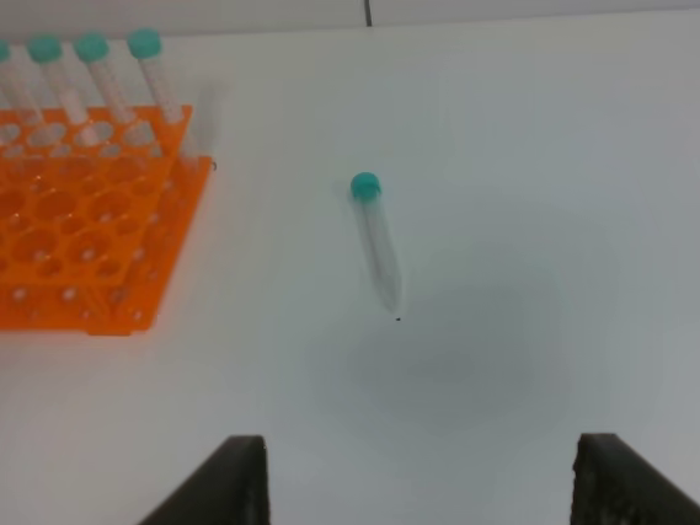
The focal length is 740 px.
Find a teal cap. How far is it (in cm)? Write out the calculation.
Location: (143, 42)
Opposite edges: (127, 46), (160, 40)
Apparent size = sqrt((160 - 127)^2 + (46 - 40)^2) = 34 px
True size ≈ 2.1 cm
Distance from the camera = focal length * true size / apparent size = 740 * 2.1 / 34 = 45.7 cm
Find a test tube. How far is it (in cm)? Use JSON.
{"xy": [44, 49], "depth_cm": 48.6}
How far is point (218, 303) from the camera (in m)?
0.472
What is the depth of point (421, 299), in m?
0.455
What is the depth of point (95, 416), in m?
0.426
